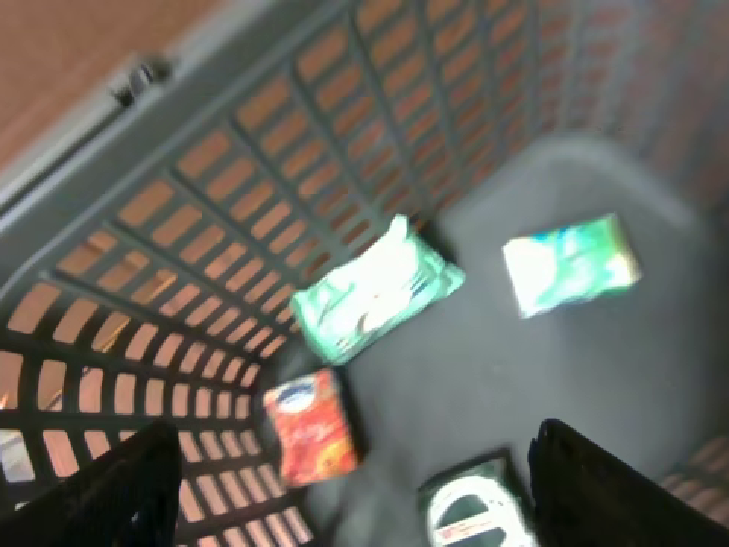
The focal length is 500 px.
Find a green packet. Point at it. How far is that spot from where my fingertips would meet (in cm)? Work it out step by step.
Where the fingertips would meet: at (346, 449), depth ≈ 9.5 cm
Green packet: at (383, 287), depth ≈ 35.6 cm
Ahead = object depth - fingertip depth = 35.6 - 9.5 = 26.1 cm
Right of the fingertips ≈ 2.4 cm
Down from the fingertips ≈ -2.4 cm
Straight-line distance = sqrt(ahead^2 + right^2 + down^2) = sqrt(26.1^2 + 2.4^2 + (-2.4)^2) = 26.3 cm
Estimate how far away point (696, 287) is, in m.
0.332
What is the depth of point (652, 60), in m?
0.298
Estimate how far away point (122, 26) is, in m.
0.302
